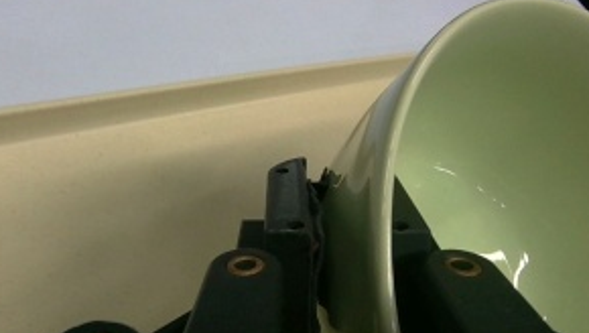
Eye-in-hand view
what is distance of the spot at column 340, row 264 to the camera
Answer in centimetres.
Roughly 8.2 cm.
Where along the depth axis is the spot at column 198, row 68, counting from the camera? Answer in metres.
0.213 m, roughly.
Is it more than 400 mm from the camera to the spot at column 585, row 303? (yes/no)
No
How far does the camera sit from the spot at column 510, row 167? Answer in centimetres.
Maybe 17.3 cm.
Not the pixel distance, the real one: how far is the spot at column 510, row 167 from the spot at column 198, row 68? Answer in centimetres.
Somewhere around 14.5 cm.
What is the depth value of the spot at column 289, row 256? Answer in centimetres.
The spot at column 289, row 256 sits about 7.8 cm away.
